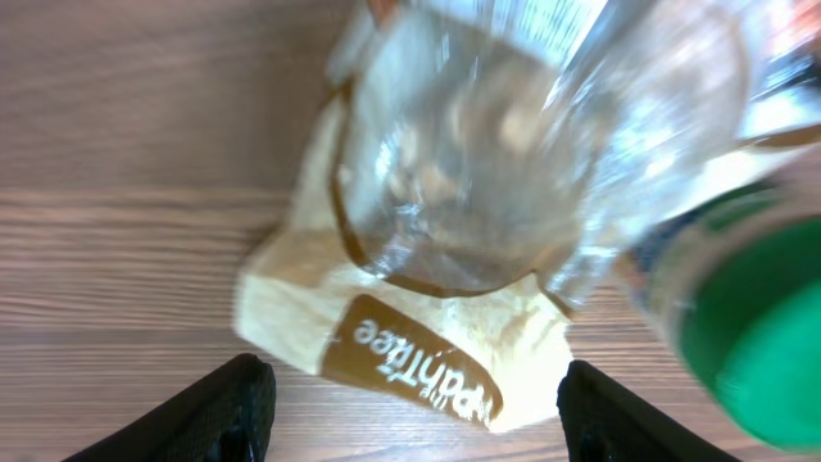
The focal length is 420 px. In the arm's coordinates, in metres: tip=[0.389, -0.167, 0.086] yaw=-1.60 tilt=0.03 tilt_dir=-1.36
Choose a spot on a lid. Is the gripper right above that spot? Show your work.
Lid: pixel (751, 331)
Spot straight below the gripper: (403, 221)
Offset right in the image ~ 0.085 m
Offset up in the image ~ 0.006 m, after correcting for the viewing angle (in raw pixels, the point is below the landing spot)
Image right, in the arm's axes = (cos(yaw), sin(yaw)) = (cos(-1.60), sin(-1.60)) = (-0.029, -1.000)
Image up, in the arm's axes = (-sin(yaw), cos(yaw)) = (1.000, -0.029)
Move = offset right * image right + offset up * image up = 0.085 * (-0.029, -1.000) + 0.006 * (1.000, -0.029) = (0.004, -0.085) m
New position = tip + move = (0.389, -0.167) + (0.004, -0.085) = (0.393, -0.252) m
Distance to move = sqrt(0.004**2 + (-0.085)**2) = 0.085 m
Lined up (within 0.02 m)? 0.085 >= 0.02, so no
